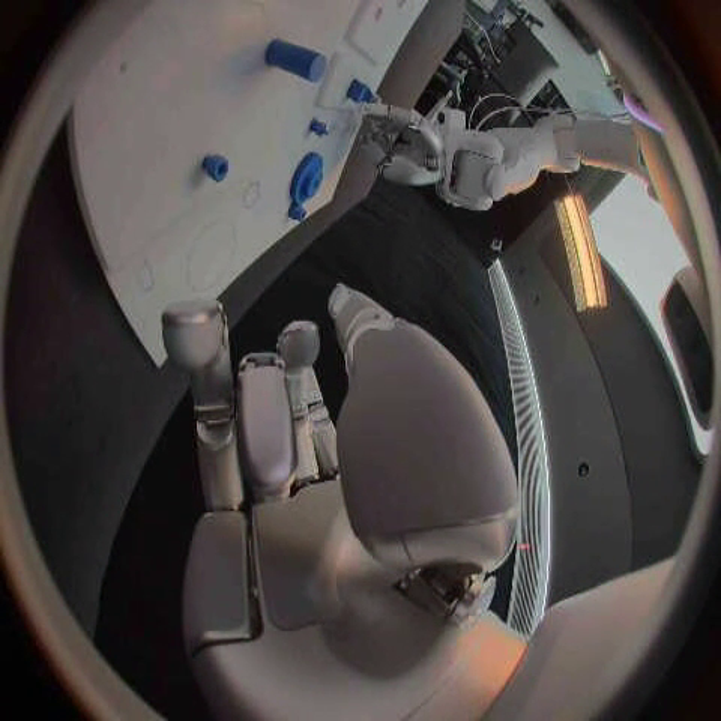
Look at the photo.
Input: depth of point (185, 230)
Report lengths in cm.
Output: I'd estimate 10.8cm.
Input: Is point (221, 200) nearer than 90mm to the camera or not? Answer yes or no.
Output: No
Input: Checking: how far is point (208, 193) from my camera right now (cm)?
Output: Maybe 10.8cm.
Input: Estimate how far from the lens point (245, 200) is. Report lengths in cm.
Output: Depth: 15.5cm.
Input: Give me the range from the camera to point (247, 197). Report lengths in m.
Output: 0.154m.
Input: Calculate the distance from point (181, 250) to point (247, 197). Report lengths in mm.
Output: About 76mm apart.
